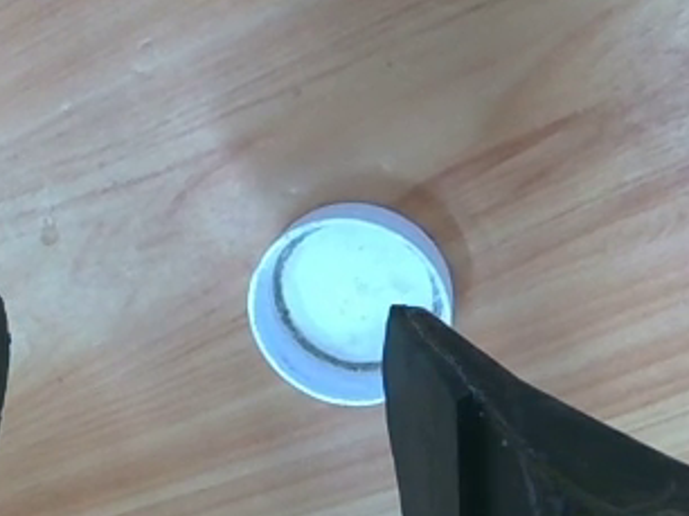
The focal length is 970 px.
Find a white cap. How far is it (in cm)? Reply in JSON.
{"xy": [354, 262], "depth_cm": 19.6}
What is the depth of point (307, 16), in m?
0.185
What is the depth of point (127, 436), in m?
0.228
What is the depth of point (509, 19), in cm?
17.4
